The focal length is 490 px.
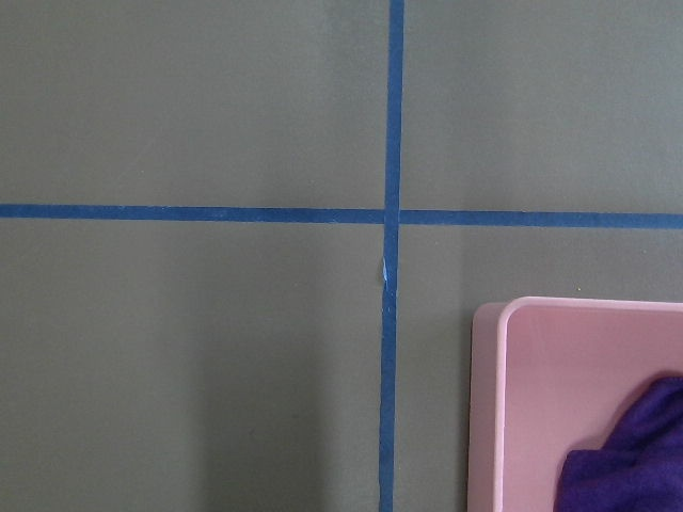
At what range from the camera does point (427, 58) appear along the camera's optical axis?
34.4 cm

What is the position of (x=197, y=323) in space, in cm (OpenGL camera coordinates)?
(-10.2, -4.9, -34.7)

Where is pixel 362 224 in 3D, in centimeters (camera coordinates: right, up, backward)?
(1.4, 2.1, -34.3)

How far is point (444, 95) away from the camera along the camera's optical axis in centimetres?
34.3

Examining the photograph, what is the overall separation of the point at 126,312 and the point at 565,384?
30.6cm

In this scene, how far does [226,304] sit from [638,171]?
297 millimetres

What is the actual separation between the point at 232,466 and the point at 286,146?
22.6 centimetres

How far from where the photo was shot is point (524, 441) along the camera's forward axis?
0.330 meters

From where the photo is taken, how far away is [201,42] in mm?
353

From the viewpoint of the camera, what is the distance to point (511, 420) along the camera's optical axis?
0.331 metres

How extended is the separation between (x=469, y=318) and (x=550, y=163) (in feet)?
0.392

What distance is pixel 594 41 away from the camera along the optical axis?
0.338 metres

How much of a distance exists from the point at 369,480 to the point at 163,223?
0.229 m

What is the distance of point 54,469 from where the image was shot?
347 millimetres

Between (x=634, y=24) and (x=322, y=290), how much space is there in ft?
0.925

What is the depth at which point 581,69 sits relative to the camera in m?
0.338

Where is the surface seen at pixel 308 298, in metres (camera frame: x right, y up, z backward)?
(-0.024, -0.030, -0.344)

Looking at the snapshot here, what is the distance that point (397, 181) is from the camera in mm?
343
